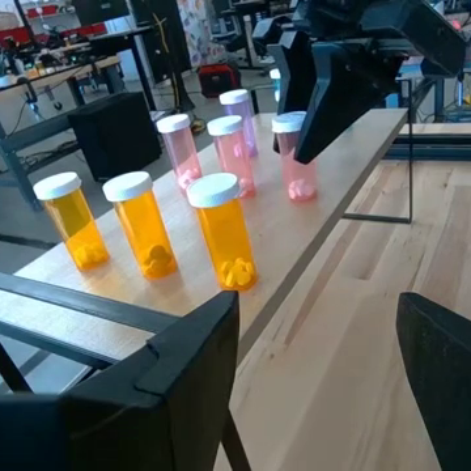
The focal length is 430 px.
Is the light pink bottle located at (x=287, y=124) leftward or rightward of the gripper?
left
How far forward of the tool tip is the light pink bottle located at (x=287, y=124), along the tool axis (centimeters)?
21.5
